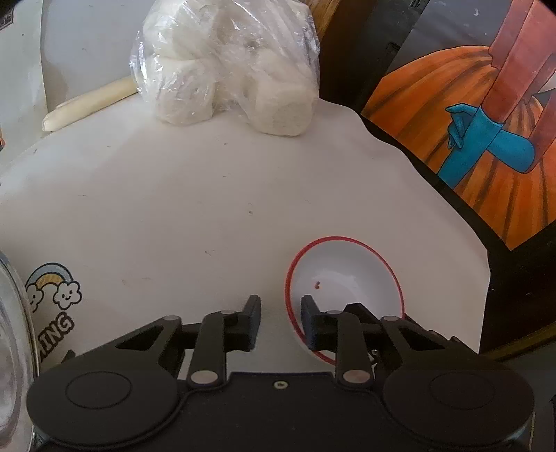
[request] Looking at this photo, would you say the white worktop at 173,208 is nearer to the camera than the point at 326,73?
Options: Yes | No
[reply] Yes
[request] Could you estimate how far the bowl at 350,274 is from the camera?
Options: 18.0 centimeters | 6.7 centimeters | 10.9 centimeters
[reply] 18.0 centimeters
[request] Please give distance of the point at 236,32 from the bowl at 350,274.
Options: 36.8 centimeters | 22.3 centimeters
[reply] 22.3 centimeters
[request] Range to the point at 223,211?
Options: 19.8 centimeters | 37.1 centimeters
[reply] 19.8 centimeters
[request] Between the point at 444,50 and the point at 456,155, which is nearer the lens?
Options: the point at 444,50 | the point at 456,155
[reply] the point at 444,50
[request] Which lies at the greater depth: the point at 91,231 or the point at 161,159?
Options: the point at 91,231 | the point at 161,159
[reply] the point at 161,159
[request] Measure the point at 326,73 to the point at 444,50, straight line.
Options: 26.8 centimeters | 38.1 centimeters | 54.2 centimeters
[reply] 26.8 centimeters
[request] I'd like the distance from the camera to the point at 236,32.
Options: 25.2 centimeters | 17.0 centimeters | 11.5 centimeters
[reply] 17.0 centimeters
